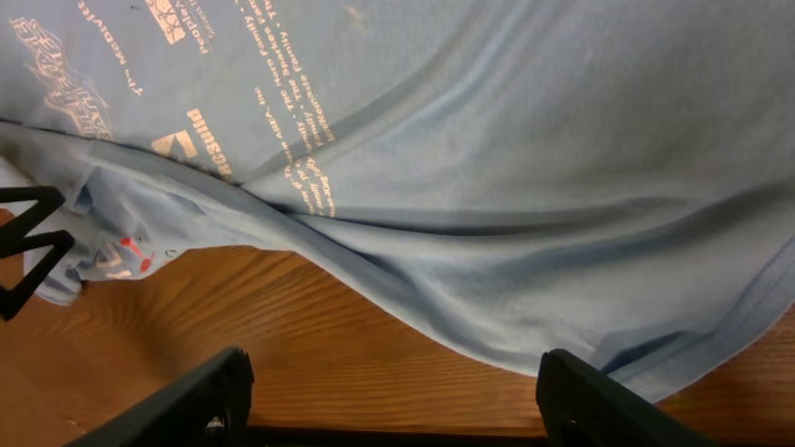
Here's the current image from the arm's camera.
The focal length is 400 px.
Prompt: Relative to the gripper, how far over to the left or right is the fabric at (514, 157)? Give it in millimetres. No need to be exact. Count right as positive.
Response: 60

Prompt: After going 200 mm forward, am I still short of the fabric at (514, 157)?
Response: no

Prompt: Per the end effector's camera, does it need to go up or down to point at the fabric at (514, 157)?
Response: up

